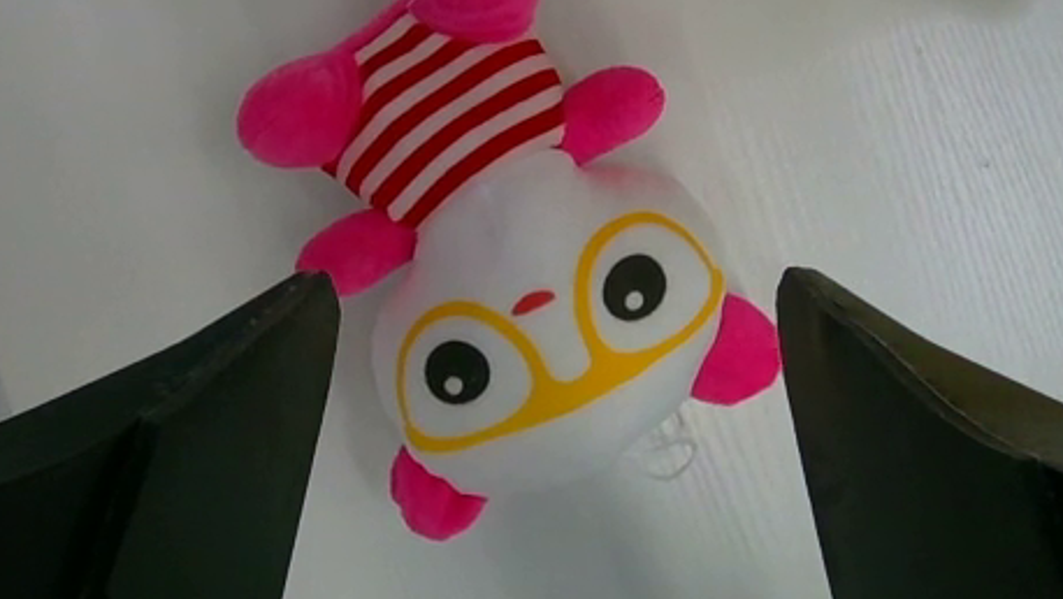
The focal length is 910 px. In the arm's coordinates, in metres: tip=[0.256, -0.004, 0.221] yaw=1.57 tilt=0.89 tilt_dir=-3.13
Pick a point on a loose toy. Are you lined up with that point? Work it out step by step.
Loose toy: pixel (525, 316)
Spot straight below the gripper: (566, 249)
Offset right in the picture ≈ -0.012 m
Offset up in the picture ≈ -0.020 m
Picture right, in the arm's axes = (cos(yaw), sin(yaw)) = (cos(1.57), sin(1.57)) = (0.001, 1.000)
Picture up, in the arm's axes = (-sin(yaw), cos(yaw)) = (-1.000, 0.001)
Move = offset right * picture right + offset up * picture up = -0.012 * (0.001, 1.000) + (-0.020) * (-1.000, 0.001) = (0.020, -0.012) m
New position = tip + move = (0.256, -0.004) + (0.020, -0.012) = (0.276, -0.016) m
Length of the move = sqrt(0.020^2 + (-0.012)^2) = 0.023 m
Lined up (within 0.02 m)? 0.023 >= 0.02, so no
